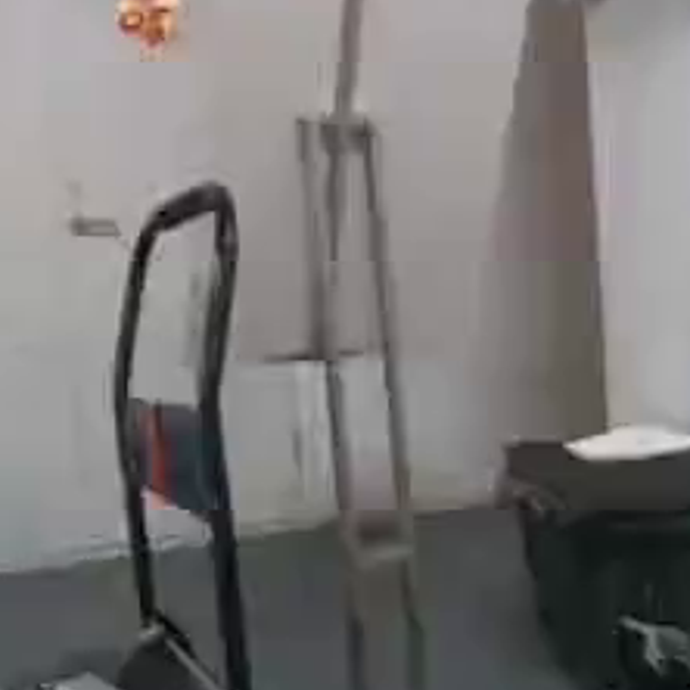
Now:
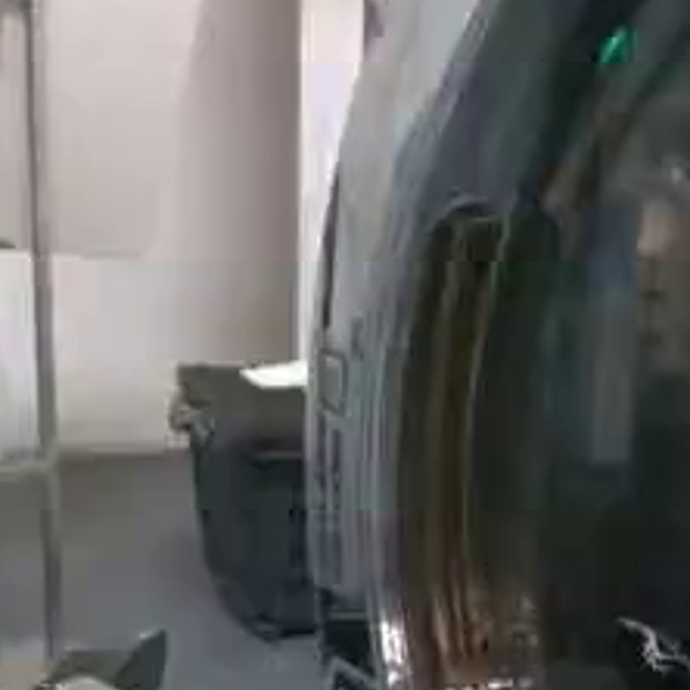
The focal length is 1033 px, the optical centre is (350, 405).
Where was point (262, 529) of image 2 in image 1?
[597, 594]
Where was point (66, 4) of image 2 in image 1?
[394, 134]
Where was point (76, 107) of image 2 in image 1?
[411, 225]
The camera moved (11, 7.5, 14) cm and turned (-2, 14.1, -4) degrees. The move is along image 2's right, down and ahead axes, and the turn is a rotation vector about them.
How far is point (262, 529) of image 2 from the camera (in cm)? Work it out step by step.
Same point in image 1: (597, 594)
Lens distortion: small
Corrected for the turn = (597, 594) rotated by (2, -14.1, 4) degrees = (326, 560)
Shift in x = 326 - 262 = 64 px
Pixels from centre = 326 - 350 = -24 px
Depth = (focal length · move right - pixels from centre · move ahead) / shift = (1033 · 11 - (-24) · 14) / 64 = (11363 - (-336)) / 64 = 11699 / 64 = 182.8 cm
